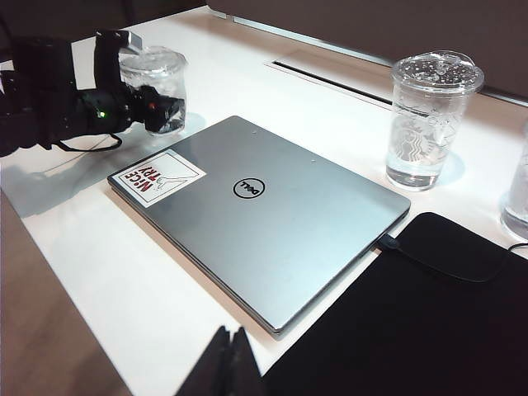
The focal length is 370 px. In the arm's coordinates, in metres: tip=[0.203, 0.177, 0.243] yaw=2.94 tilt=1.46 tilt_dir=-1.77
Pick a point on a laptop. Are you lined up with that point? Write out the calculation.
Laptop: pixel (264, 214)
Where the gripper would land, going straight down: below the picture
Gap right in the picture ~ -0.005 m
Gap up in the picture ~ 0.279 m
Picture right, in the arm's axes = (cos(yaw), sin(yaw)) = (cos(2.94), sin(2.94)) = (-0.980, 0.200)
Picture up, in the arm's axes = (-sin(yaw), cos(yaw)) = (-0.200, -0.980)
Move = gap right * picture right + gap up * picture up = -0.005 * (-0.980, 0.200) + 0.279 * (-0.200, -0.980) = (-0.051, -0.274) m
Goal = tip + move = (0.203, 0.177) + (-0.051, -0.274) = (0.152, -0.097) m
Distance to move = sqrt((-0.051)**2 + (-0.274)**2) = 0.279 m
Lined up (within 0.02 m)? 0.279 >= 0.02, so no
